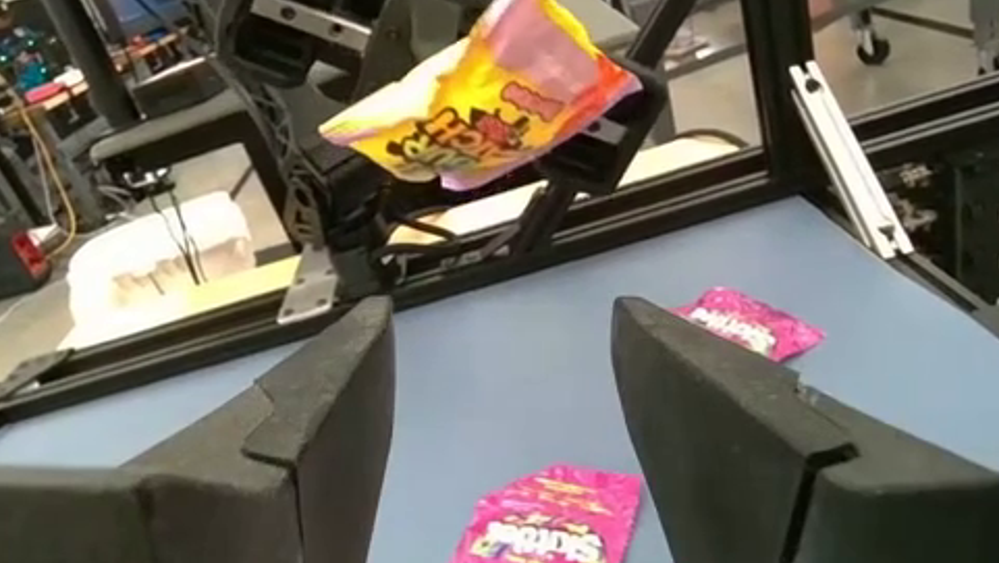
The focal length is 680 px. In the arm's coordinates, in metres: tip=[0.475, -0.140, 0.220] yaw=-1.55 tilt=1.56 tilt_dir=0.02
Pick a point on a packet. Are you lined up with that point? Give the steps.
Packet: pixel (511, 90)
Where the gripper would land if it went straight down: below the image
Offset right in the image: about 0.016 m
Offset up in the image: about 0.082 m
Image right, in the arm's axes = (cos(yaw), sin(yaw)) = (cos(-1.55), sin(-1.55)) = (0.021, -1.000)
Image up, in the arm's axes = (-sin(yaw), cos(yaw)) = (1.000, 0.021)
Move = offset right * image right + offset up * image up = 0.016 * (0.021, -1.000) + 0.082 * (1.000, 0.021) = (0.082, -0.014) m
Goal = tip + move = (0.475, -0.140) + (0.082, -0.014) = (0.557, -0.154) m
Length of the move = sqrt(0.082^2 + (-0.014)^2) = 0.083 m
Lined up (within 0.02 m)? 0.083 >= 0.02, so no
